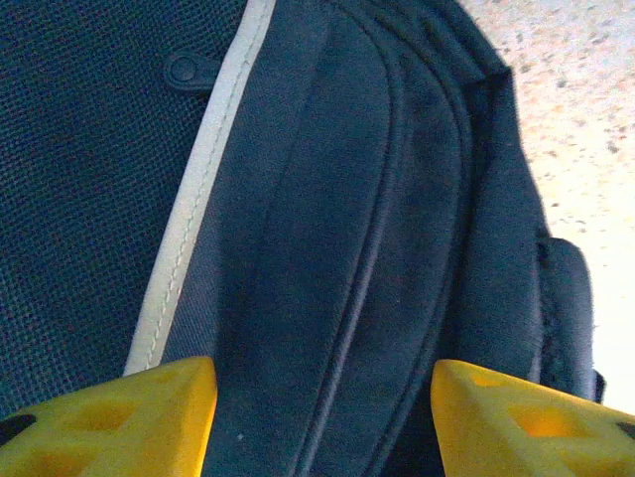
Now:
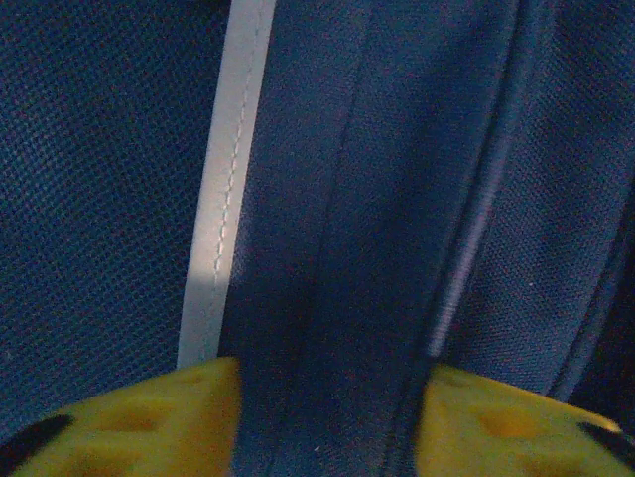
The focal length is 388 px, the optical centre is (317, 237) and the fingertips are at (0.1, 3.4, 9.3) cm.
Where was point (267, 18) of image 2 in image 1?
[233, 110]
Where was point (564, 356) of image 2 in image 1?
[415, 356]
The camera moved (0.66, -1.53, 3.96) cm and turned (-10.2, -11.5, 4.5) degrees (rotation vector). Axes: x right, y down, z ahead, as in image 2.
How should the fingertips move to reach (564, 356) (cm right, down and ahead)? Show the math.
Match in image 1: (415, 356)
Lens distortion: small
Without the rotation = (415, 356) rotated by (10.2, 11.5, -4.5) degrees = (505, 278)
Disparity in y = 278 − 356 = -78 px
Pixels from centre = 278 − 237 = 41 px
Depth = (focal length × move down − pixels from centre × move ahead) ÷ disparity = (388 × (-1.53) − 41 × 3.96) ÷ (-78) = (-593.64 − 162.36) ÷ (-78) = -756 ÷ (-78) = 9.7 cm
Right of the camera = (x − centre x) × depth ÷ focal length = (564 − 317) × 9.7 ÷ 388 = 6.2 cm
Down from the camera = (y − centre y) × depth ÷ focal length = (356 − 237) × 9.7 ÷ 388 = 3.0 cm
Offset = (right, down, depth) − fingertips = (6.2, 3.0, 9.7) − (0.1, 3.4, 9.3) = (6.1, -0.4, 0.4) cm
If I closed now, would that point be between the fingertips? no
